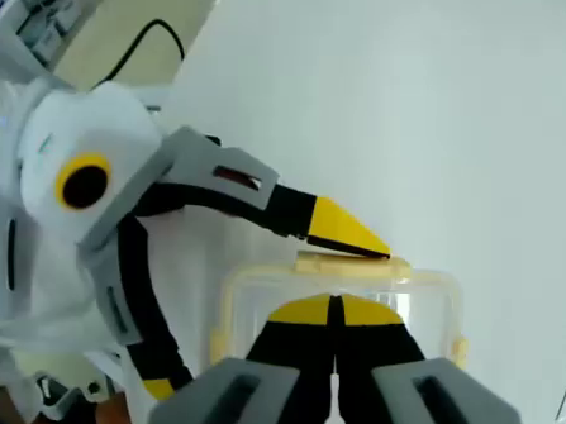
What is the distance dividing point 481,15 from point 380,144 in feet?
1.06

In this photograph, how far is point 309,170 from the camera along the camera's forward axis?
0.683 ft

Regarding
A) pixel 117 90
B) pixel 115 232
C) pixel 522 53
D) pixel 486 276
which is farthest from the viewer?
pixel 522 53

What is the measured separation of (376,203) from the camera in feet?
0.66

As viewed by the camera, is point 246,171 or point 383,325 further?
point 246,171

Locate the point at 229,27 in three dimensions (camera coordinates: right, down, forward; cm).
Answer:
(-7.0, -20.1, 24.2)

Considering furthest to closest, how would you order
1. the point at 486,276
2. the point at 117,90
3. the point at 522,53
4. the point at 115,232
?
the point at 522,53 → the point at 486,276 → the point at 115,232 → the point at 117,90

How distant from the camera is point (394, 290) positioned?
0.19 metres

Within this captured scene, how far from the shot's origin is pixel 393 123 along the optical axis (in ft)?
0.69

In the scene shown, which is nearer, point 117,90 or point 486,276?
point 117,90

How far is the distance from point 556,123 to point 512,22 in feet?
0.70

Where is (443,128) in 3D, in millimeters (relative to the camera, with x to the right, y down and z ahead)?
(149, -77, 208)

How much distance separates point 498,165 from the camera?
0.650ft

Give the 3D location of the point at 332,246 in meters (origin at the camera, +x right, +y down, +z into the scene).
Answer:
(0.024, 0.017, 0.128)

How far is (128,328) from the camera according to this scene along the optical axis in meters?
0.11

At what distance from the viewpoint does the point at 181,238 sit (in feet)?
0.67

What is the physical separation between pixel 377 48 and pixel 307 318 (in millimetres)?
264

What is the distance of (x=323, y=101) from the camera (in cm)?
21.8

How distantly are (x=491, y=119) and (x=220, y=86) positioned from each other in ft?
0.93

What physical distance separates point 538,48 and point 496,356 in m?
0.48

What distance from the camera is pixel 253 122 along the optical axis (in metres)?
0.22

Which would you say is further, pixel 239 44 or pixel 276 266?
pixel 239 44

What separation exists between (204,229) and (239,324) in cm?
7.8
